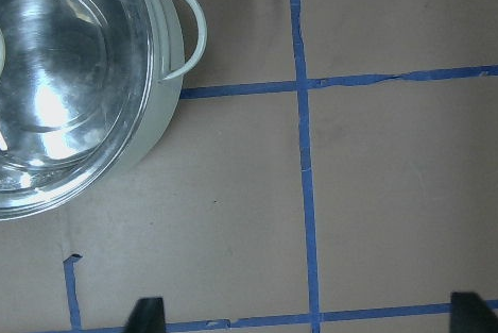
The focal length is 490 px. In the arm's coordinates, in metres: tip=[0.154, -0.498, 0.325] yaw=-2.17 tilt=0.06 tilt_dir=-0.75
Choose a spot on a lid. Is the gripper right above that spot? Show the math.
Lid: at (14, 150)
Spot straight below the gripper: (278, 170)
Offset right in the image ≈ -0.229 m
Offset up in the image ≈ 0.032 m
Image right, in the arm's axes = (cos(yaw), sin(yaw)) = (cos(-2.17), sin(-2.17)) = (-0.564, -0.826)
Image up, in the arm's axes = (-sin(yaw), cos(yaw)) = (0.826, -0.564)
Move = offset right × image right + offset up × image up = -0.229 × (-0.564, -0.826) + 0.032 × (0.826, -0.564) = (0.156, 0.171) m
Target = tip + move = (0.154, -0.498) + (0.156, 0.171) = (0.310, -0.327) m
Length of the move = √(0.156² + 0.171²) = 0.231 m
Lined up (within 0.02 m)? 0.231 ≥ 0.02, so no
